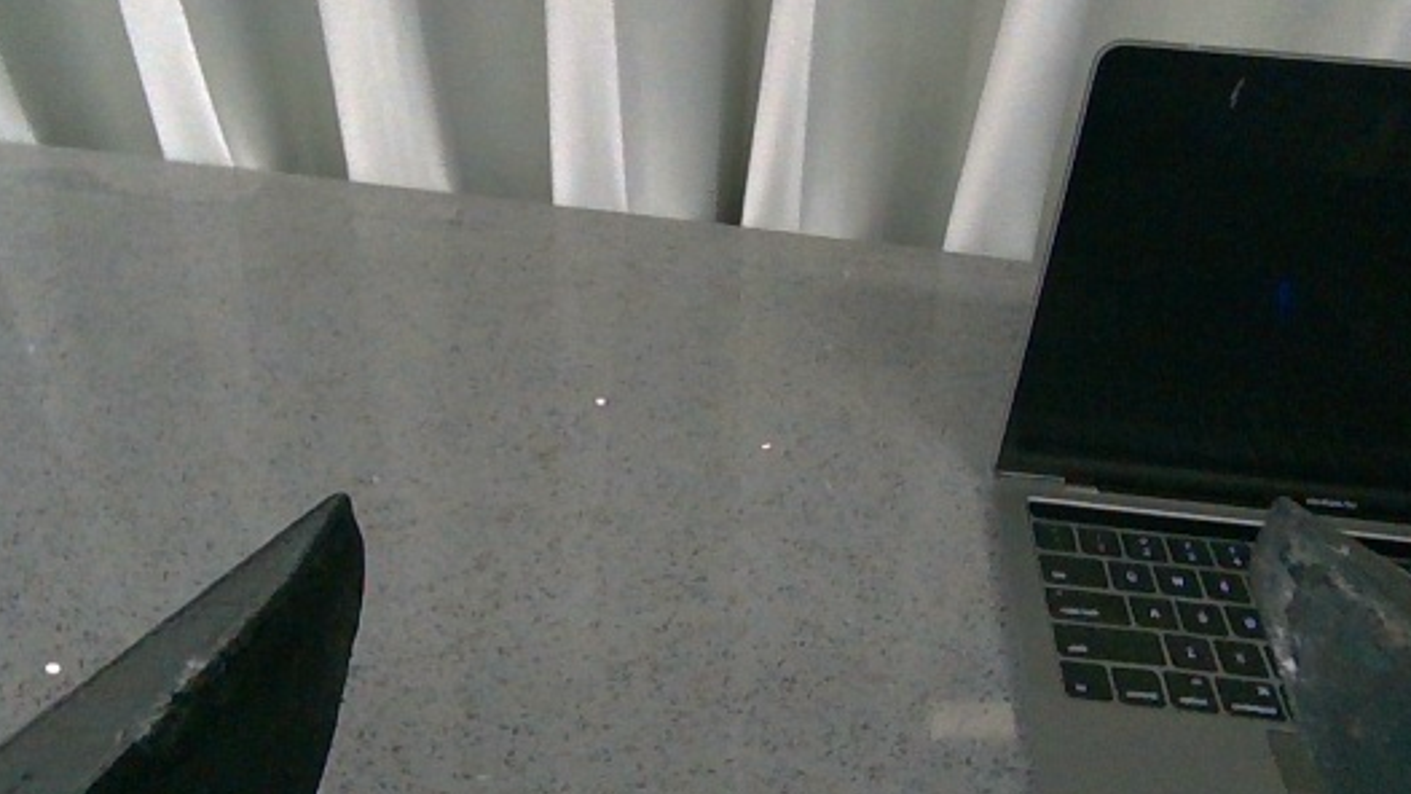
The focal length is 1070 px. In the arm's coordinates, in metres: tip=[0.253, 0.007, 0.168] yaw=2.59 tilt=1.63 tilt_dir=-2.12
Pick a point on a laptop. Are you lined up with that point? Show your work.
Laptop: pixel (1246, 368)
Spot straight below the gripper: below the image
Offset right in the image ~ 0.227 m
Offset up in the image ~ 0.307 m
Image right, in the arm's axes = (cos(yaw), sin(yaw)) = (cos(2.59), sin(2.59)) = (-0.852, 0.524)
Image up, in the arm's axes = (-sin(yaw), cos(yaw)) = (-0.524, -0.852)
Move = offset right * image right + offset up * image up = 0.227 * (-0.852, 0.524) + 0.307 * (-0.524, -0.852) = (-0.354, -0.143) m
New position = tip + move = (0.253, 0.007) + (-0.354, -0.143) = (-0.101, -0.136) m
Distance to move = sqrt((-0.354)**2 + (-0.143)**2) = 0.382 m
Lined up (within 0.02 m)? 0.382 >= 0.02, so no
